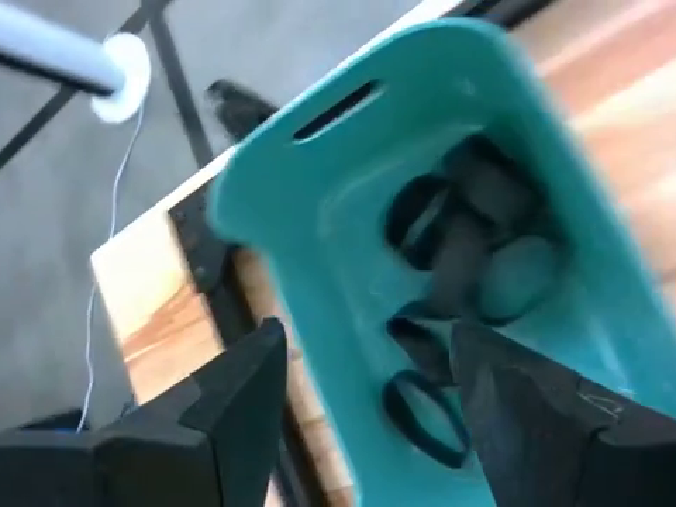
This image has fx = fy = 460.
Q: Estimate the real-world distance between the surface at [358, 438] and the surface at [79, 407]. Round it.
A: 71 inches
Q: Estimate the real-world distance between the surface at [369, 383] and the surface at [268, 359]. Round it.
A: 7 inches
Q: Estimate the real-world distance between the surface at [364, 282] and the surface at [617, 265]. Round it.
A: 5 inches
